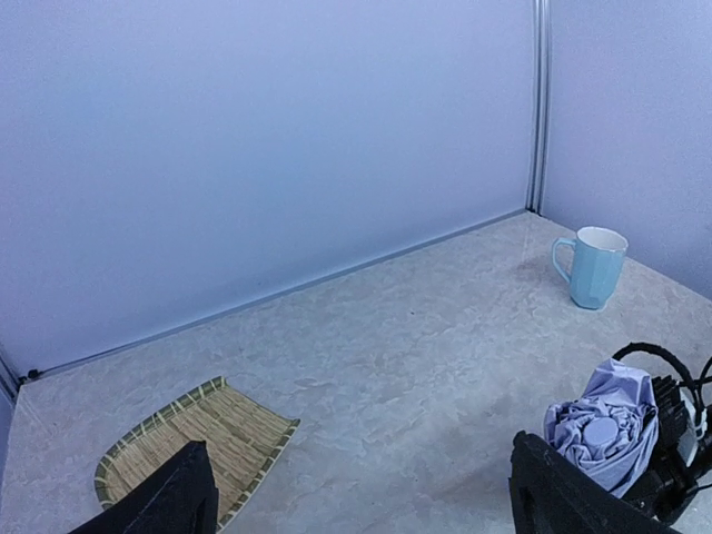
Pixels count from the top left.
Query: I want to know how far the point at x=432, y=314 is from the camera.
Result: I'd estimate 0.572 meters.
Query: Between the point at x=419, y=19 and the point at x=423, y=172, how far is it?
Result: Around 0.289 meters, point to point.
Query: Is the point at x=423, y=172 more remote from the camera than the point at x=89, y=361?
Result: yes
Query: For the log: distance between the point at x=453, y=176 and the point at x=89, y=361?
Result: Straight line: 0.747 meters.
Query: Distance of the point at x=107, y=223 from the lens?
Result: 0.475 meters, roughly.
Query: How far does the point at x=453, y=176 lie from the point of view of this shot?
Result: 0.769 meters.
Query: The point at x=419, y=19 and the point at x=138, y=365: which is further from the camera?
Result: The point at x=419, y=19, it's more distant.
